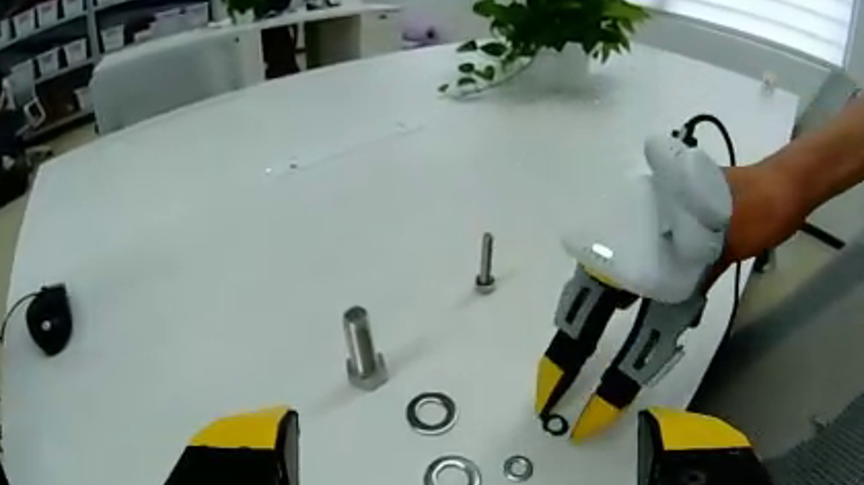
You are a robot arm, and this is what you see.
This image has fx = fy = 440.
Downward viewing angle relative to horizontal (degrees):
36
